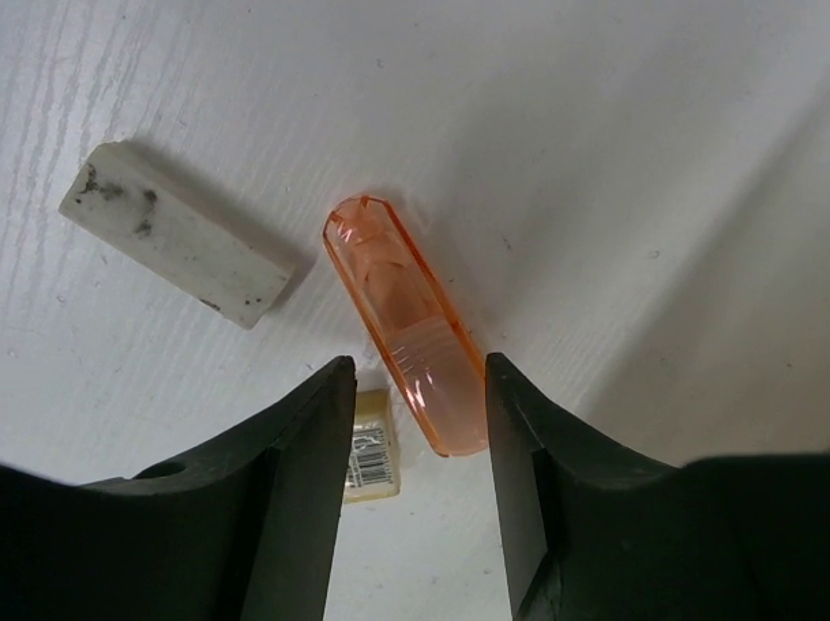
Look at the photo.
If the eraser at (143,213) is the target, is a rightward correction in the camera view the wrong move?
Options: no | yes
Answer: yes
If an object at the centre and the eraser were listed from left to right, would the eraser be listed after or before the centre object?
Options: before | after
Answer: before
